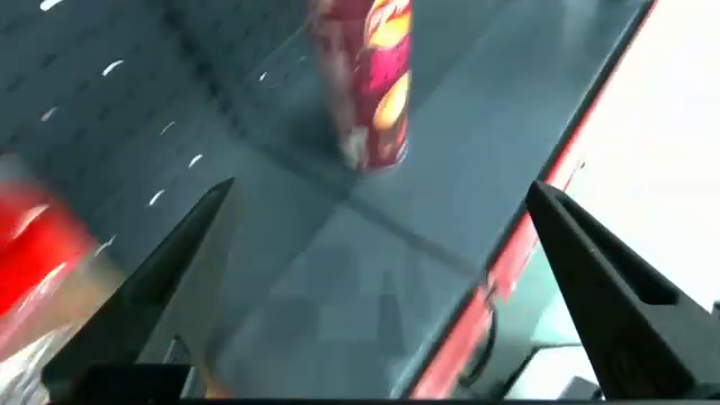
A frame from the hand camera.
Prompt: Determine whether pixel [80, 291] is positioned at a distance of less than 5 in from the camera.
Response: no

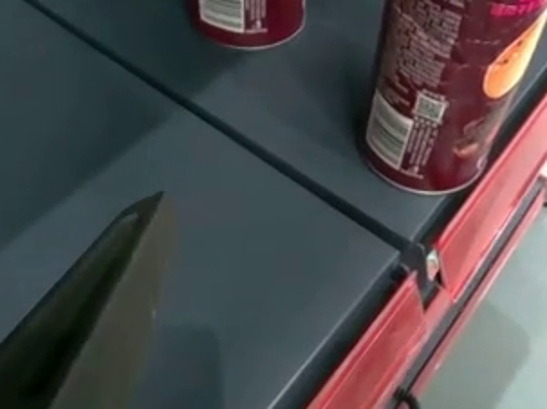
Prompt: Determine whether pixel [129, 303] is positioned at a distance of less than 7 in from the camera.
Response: yes

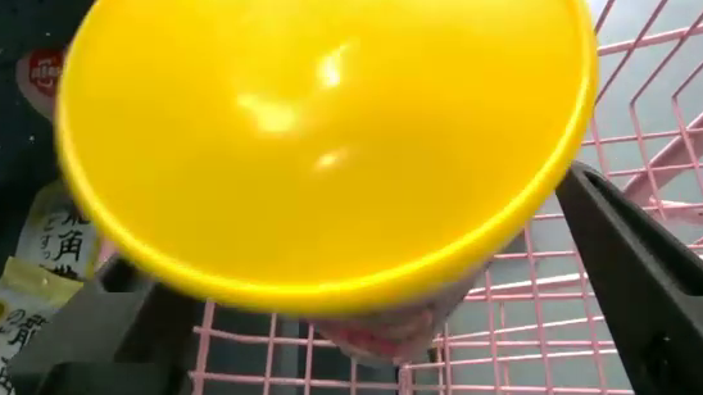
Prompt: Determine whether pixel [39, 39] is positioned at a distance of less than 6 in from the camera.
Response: no

